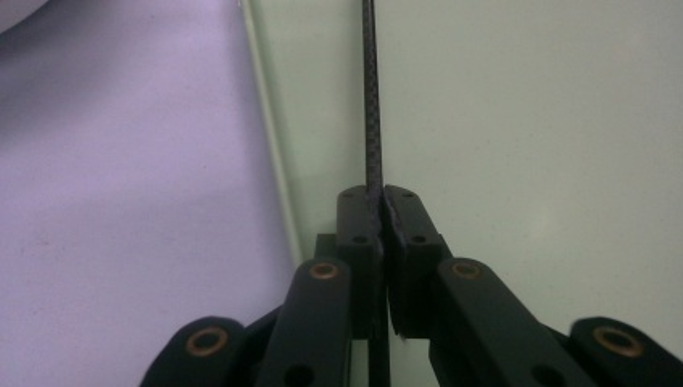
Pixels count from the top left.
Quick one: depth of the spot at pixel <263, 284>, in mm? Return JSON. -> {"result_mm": 109}
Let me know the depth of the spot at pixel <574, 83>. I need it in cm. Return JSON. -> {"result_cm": 16.5}
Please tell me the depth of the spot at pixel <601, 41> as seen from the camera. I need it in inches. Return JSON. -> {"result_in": 7.0}
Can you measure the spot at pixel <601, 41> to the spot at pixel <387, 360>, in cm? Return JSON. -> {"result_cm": 19.5}
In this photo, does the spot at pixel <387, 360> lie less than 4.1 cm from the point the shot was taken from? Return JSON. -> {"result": false}
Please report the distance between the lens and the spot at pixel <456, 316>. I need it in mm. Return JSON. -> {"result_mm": 61}
